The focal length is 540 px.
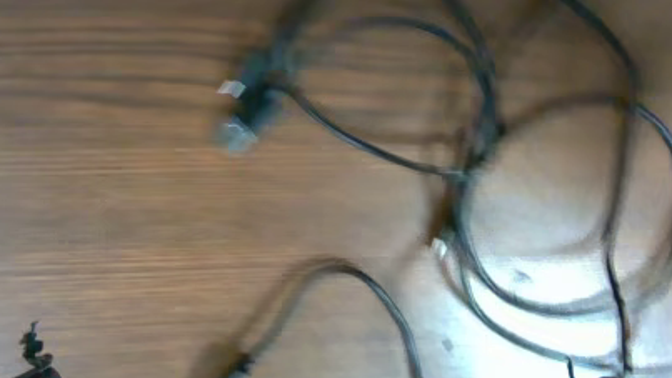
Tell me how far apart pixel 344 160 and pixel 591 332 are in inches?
6.58

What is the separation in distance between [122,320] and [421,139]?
0.158 meters

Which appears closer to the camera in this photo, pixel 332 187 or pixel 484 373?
pixel 332 187

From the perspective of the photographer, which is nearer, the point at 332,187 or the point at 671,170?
the point at 332,187

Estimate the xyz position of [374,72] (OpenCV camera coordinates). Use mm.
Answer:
(17, -51, 242)

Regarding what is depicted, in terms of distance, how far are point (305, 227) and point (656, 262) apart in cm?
19.2

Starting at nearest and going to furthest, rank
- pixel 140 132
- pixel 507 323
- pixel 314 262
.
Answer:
pixel 140 132, pixel 314 262, pixel 507 323

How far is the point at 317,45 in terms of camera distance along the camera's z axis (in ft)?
0.773

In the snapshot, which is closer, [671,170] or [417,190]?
[417,190]

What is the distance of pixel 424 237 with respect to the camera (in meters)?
0.260

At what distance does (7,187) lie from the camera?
0.724 feet

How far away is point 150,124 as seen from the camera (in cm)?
22.8

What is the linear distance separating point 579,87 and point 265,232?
16.5 centimetres

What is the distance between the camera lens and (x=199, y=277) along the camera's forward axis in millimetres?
242

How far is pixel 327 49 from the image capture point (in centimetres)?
23.7

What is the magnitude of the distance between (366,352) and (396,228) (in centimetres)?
6.4

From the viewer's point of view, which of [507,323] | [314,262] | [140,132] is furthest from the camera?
[507,323]

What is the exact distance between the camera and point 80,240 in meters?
0.230

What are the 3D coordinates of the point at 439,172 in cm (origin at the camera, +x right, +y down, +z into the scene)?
(4.8, -0.8, 25.5)

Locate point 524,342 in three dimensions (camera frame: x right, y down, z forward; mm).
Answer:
(99, 81, 281)

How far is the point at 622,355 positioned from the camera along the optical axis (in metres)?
0.295

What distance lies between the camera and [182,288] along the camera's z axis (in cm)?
24.2

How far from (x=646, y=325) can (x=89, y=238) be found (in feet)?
0.950
